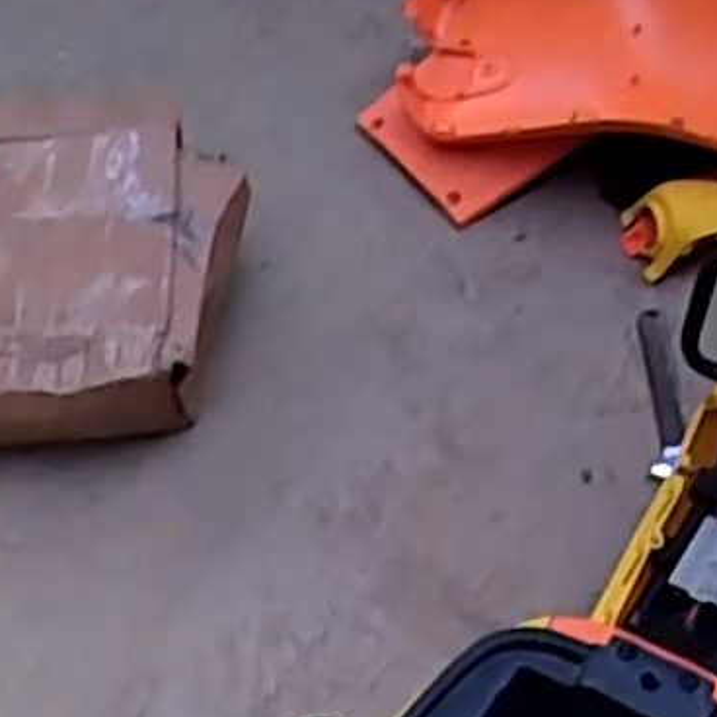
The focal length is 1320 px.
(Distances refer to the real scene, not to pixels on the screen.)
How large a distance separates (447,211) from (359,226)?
128 millimetres

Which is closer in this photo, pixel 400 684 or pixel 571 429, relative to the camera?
pixel 400 684

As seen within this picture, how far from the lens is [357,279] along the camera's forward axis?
1715mm

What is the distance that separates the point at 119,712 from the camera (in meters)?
1.418

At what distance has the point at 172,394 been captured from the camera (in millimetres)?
1524

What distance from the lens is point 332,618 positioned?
4.857ft

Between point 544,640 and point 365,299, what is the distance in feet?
2.934

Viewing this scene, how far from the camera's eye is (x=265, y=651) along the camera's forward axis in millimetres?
1462

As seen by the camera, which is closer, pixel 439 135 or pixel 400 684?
pixel 400 684

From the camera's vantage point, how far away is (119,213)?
4.988ft

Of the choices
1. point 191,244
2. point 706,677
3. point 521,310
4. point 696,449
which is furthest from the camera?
point 521,310

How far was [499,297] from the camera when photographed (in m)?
1.747

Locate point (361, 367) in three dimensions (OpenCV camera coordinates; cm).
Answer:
(0.4, 1.1, 166.5)

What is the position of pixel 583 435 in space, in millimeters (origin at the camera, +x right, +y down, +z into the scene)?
(283, 97, 1658)

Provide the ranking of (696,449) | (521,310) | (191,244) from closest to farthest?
1. (696,449)
2. (191,244)
3. (521,310)

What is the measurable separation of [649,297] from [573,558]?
0.410 metres

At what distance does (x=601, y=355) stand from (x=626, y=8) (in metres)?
0.487

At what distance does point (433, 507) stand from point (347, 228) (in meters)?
0.399

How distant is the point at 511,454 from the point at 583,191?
0.415 metres

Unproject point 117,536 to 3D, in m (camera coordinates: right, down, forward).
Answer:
(-0.280, 0.207, 1.517)

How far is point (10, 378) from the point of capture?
4.693ft

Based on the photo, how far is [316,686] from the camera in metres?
1.449

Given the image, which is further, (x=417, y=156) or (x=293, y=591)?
(x=417, y=156)
